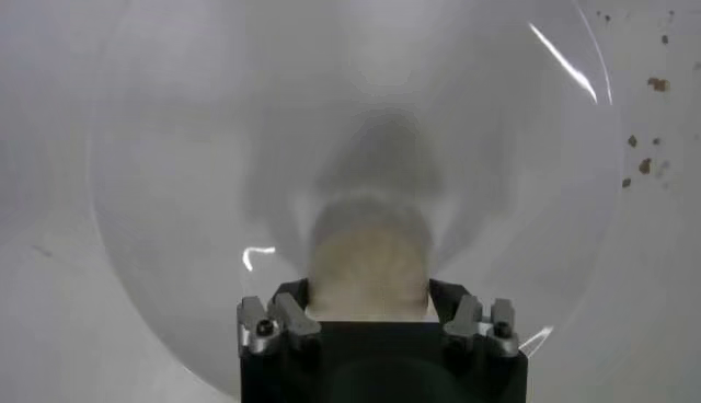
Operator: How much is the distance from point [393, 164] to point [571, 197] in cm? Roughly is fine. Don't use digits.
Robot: twelve centimetres
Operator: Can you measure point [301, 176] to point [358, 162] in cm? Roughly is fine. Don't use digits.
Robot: four centimetres
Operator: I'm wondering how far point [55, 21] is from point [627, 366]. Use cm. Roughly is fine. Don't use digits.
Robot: forty-four centimetres
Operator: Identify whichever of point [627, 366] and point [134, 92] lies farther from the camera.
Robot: point [627, 366]
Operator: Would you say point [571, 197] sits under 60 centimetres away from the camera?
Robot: yep
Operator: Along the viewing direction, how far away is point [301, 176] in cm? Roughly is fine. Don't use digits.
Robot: twenty-three centimetres
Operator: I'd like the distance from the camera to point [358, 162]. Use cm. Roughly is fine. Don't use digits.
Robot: twenty-three centimetres
